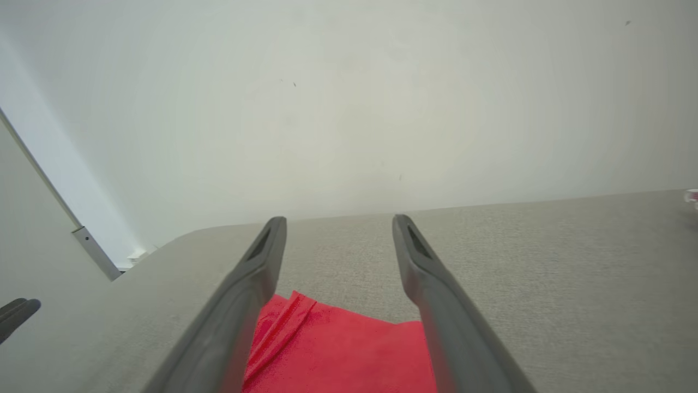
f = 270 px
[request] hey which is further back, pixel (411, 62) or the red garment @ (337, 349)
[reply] pixel (411, 62)
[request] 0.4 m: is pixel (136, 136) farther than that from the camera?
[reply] yes
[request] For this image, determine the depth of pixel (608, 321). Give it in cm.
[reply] 19.2
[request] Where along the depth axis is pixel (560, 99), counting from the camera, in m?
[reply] 0.444
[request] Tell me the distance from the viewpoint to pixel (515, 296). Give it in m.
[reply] 0.234
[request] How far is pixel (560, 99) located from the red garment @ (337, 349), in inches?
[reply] 21.0
